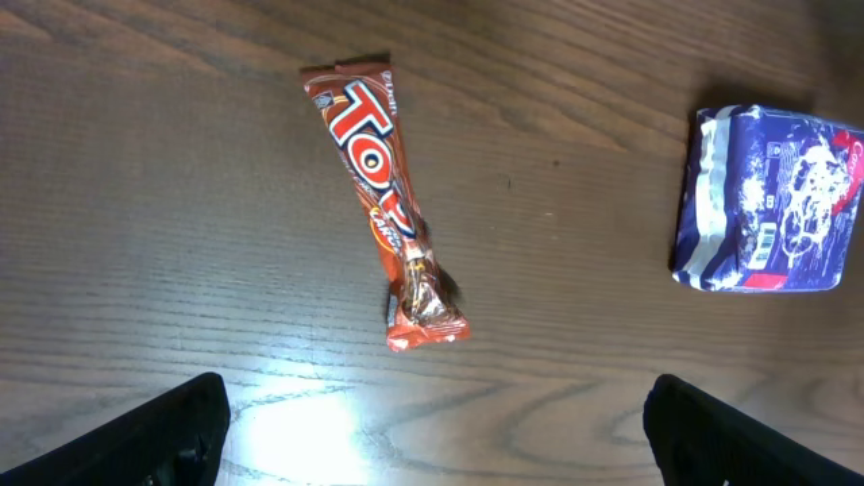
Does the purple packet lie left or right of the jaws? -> Right, I think.
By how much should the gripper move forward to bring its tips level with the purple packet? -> About 22.0 cm.
